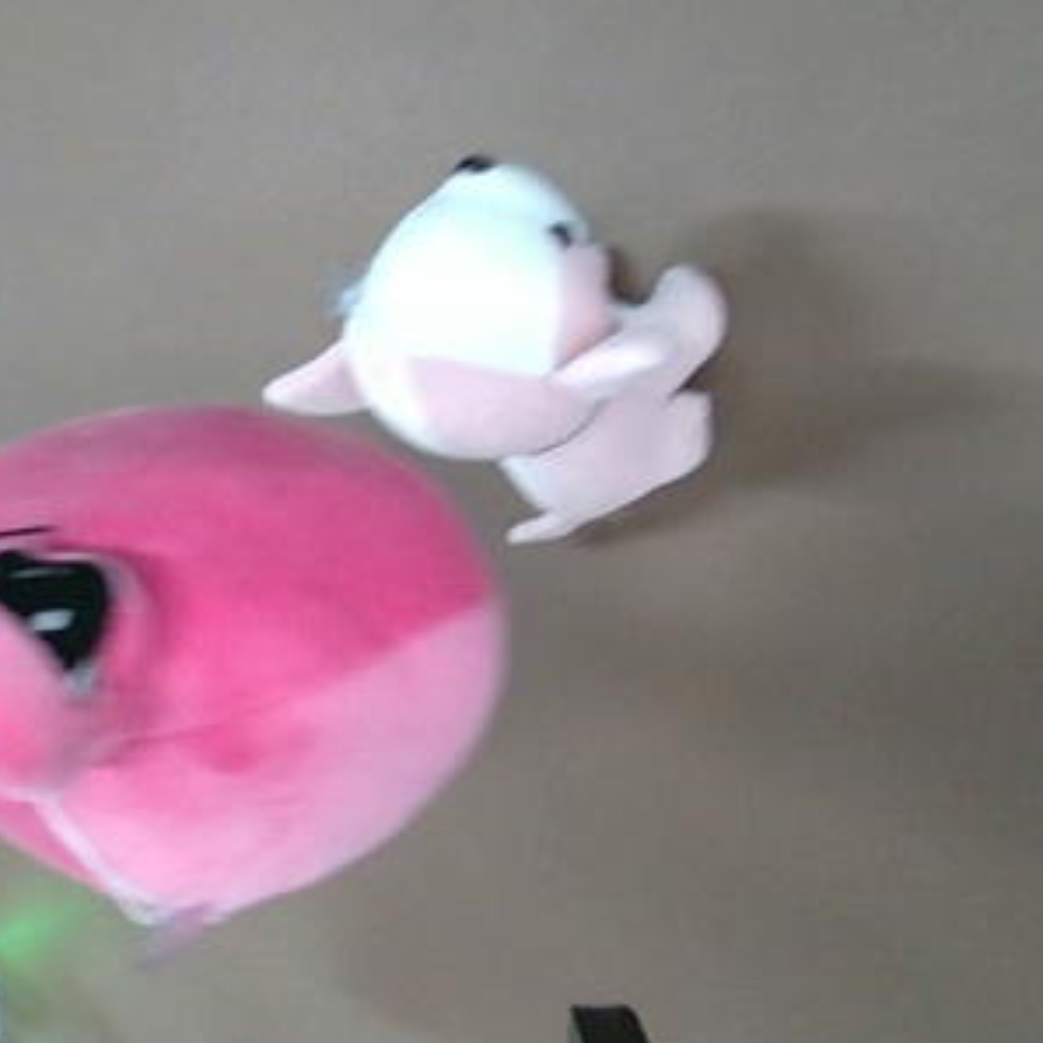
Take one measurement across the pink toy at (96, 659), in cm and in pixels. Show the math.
True span ~ 14.5 cm
Edges: (32, 857), (179, 408)
Apparent span = sqrt((179 - 32)**2 + (857 - 408)**2) = 472 px
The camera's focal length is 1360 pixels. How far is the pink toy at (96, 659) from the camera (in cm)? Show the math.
Distance from the camera = focal length * true span / apparent span = 1360 * 14.5 / 472 = 41.8 cm
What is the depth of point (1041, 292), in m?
0.526
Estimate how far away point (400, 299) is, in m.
0.504
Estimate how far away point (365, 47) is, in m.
0.693
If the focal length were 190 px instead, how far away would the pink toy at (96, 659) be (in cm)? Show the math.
Distance from the camera = focal length * true span / apparent span = 190 * 14.5 / 472 = 5.8 cm
